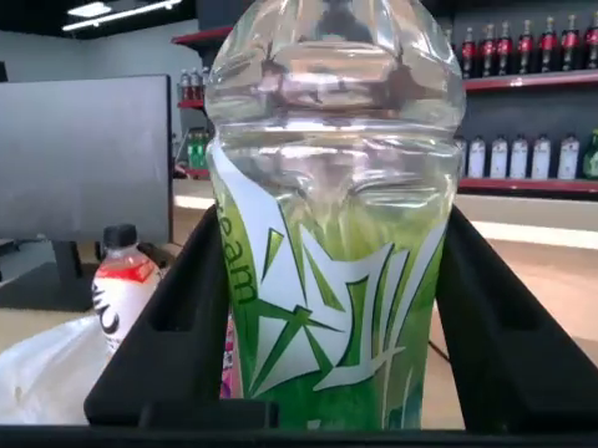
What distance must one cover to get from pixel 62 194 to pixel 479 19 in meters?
1.772

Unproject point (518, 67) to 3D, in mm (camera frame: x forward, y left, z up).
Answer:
(1679, -913, 648)

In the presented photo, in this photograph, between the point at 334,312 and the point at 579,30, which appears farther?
the point at 579,30

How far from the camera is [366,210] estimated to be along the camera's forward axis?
8.9 centimetres

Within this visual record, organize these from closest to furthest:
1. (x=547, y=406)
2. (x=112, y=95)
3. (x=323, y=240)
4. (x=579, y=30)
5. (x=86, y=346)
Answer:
(x=547, y=406)
(x=323, y=240)
(x=86, y=346)
(x=112, y=95)
(x=579, y=30)

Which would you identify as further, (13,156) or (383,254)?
(13,156)

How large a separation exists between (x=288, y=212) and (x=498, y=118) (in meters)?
2.094

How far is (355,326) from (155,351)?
0.043 metres

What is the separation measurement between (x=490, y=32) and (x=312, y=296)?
6.468 ft

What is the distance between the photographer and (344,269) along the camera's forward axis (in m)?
0.089

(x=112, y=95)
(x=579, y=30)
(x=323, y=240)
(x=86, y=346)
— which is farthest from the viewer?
(x=579, y=30)

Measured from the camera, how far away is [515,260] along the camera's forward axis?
53.5 centimetres

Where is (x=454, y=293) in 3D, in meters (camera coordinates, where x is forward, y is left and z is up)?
(0.098, -0.037, -0.017)

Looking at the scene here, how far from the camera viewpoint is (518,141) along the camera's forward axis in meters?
1.753

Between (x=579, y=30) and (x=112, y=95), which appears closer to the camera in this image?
(x=112, y=95)

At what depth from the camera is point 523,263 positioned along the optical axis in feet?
1.734

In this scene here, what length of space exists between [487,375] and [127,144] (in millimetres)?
716

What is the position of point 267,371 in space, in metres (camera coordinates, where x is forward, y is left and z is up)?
(0.099, 0.007, -0.036)

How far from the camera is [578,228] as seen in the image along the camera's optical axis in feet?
1.335

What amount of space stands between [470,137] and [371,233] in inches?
82.38

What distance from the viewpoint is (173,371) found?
70 mm

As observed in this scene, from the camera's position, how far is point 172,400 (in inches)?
2.56

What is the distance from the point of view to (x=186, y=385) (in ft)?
0.225
